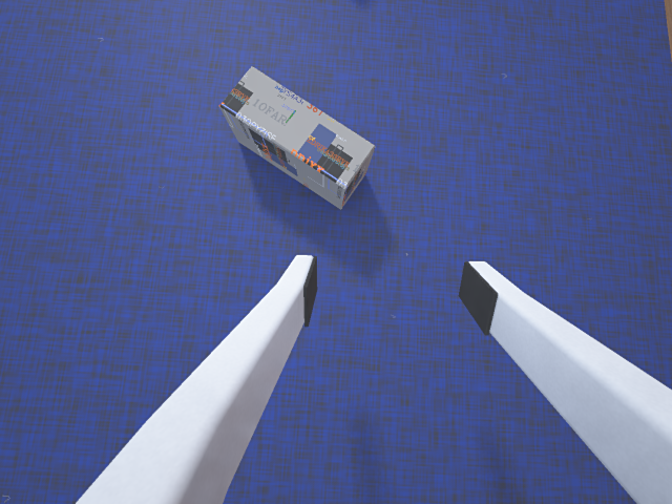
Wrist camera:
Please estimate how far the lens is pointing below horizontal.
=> 81 deg
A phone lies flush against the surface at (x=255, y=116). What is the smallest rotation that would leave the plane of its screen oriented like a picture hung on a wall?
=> 90 deg
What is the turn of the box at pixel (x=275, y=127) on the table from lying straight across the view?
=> 34 deg
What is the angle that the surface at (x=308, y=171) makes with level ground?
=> 90 deg
